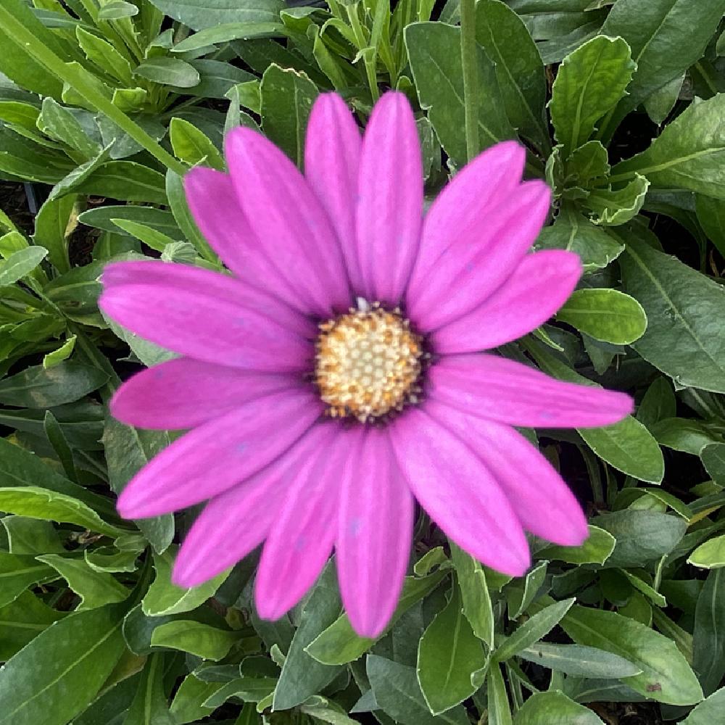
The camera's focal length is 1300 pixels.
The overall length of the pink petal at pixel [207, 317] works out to 0.026m.
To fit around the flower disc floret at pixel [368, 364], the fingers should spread 0.014m.
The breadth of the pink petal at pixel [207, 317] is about 0.010m.
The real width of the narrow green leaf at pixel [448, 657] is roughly 0.010m.
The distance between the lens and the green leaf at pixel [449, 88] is 0.185m.
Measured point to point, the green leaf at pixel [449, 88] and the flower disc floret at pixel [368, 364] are 0.043m apart.
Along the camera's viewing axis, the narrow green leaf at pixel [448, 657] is 0.190m out.
